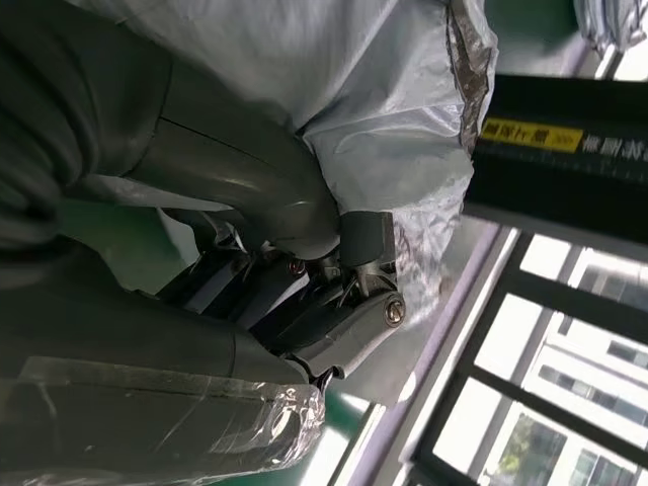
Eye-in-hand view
3D distance between point (646, 90) and point (620, 95):
0.019 m
point-to-point distance point (635, 148)–point (629, 237):
0.077 m
depth reading for point (592, 125):
0.346 m
point-to-point distance point (518, 173)–point (592, 125):
0.070 m
point (635, 148) z distance from camera:
0.318 m
nearer item, point (518, 173) vs point (629, 237):
point (629, 237)
closer one (point (512, 84), point (620, 95)):
point (620, 95)
